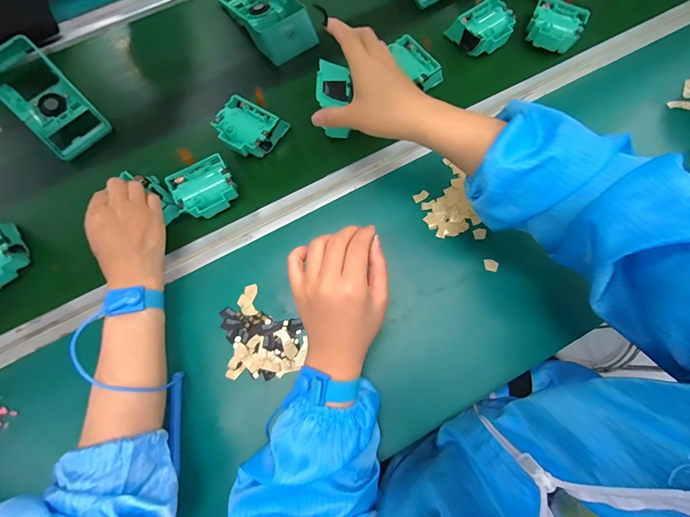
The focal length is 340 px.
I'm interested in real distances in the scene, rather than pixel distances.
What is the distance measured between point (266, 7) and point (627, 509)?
2.240ft

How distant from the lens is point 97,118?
492mm

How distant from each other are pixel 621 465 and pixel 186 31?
73.9 centimetres

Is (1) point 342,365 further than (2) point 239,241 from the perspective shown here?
No

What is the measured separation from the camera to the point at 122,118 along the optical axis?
0.53 meters

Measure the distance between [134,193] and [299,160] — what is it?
0.20 m

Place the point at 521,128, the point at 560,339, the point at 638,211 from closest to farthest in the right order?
the point at 638,211
the point at 521,128
the point at 560,339

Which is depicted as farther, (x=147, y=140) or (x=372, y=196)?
(x=147, y=140)

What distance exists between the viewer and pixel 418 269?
430 mm

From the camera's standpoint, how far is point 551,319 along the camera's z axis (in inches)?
16.10

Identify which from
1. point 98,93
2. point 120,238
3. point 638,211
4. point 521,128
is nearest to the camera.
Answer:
point 638,211

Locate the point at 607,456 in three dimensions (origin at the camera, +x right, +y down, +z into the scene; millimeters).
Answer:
(177, 133, 223)

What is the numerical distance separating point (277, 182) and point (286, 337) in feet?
0.69

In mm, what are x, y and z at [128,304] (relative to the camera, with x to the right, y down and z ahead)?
(-215, 45, 343)

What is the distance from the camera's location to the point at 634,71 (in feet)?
1.66

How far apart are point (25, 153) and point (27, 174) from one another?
0.130 feet

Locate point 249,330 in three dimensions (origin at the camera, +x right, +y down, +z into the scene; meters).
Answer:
(-0.113, 0.085, 0.405)

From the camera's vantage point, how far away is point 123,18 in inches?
22.01

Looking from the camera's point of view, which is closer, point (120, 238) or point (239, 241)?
point (120, 238)

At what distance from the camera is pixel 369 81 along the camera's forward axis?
352mm

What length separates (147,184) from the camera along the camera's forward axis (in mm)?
452

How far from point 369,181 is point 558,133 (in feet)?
0.75

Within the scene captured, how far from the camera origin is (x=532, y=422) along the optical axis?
283 mm
